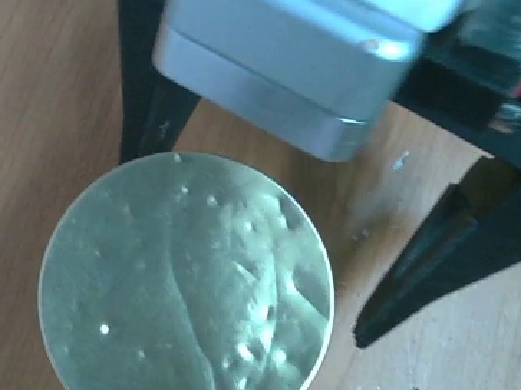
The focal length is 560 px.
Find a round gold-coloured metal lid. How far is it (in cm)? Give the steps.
Location: (187, 297)
Opposite edges: (39, 300), (333, 300)
Span in the image = 333 - 39 = 294 px
True span ~ 8.1 cm
Distance = focal length * true span / span in the image = 560 * 8.1 / 294 = 15.4 cm
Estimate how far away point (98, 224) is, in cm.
15.9
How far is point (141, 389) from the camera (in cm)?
14.9
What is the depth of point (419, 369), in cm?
21.8
